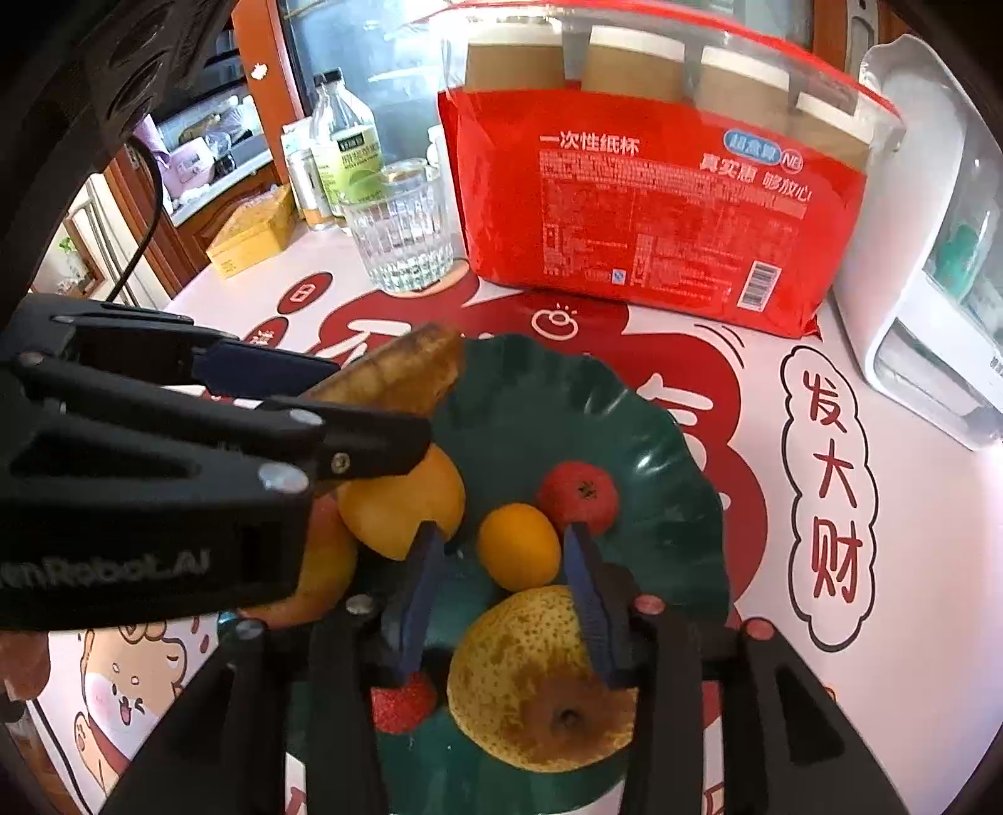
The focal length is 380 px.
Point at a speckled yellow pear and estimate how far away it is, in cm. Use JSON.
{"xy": [533, 684], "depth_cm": 8.7}
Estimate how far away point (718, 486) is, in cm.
18.0
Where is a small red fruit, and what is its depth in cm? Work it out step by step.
Pixel: (580, 497)
Endpoints: (536, 494), (618, 501)
Size in the image = √((618 − 536)² + (501 − 494)²) = 82 px
Physical size ≈ 3.5 cm
Depth = focal length × physical size ÷ size in the image = 380 × 3.5 ÷ 82 = 16.2 cm
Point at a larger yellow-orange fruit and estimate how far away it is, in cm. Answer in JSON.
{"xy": [402, 508], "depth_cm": 13.6}
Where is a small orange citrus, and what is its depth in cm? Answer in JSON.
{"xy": [519, 547], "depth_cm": 14.0}
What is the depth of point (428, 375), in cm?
13.9
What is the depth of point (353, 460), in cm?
8.7
